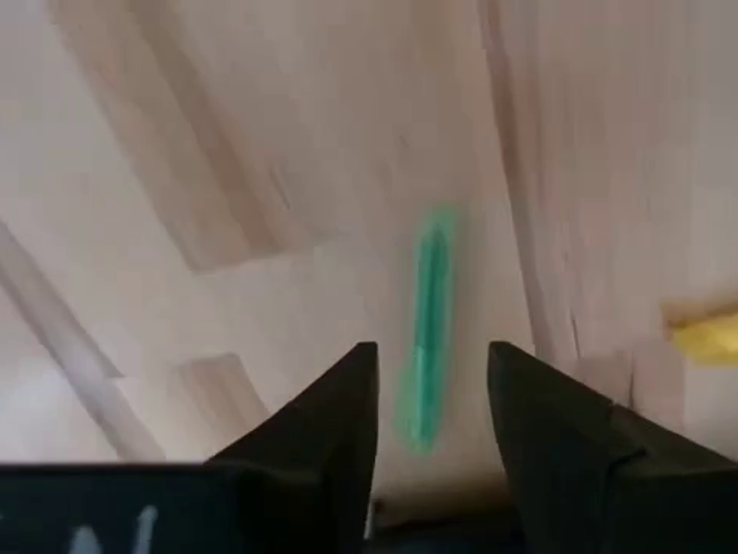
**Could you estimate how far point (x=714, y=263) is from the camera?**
~13.9cm.

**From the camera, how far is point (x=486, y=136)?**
~12.4cm.

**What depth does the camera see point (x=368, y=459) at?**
~8.8cm.

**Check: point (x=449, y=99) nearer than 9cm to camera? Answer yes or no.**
No.

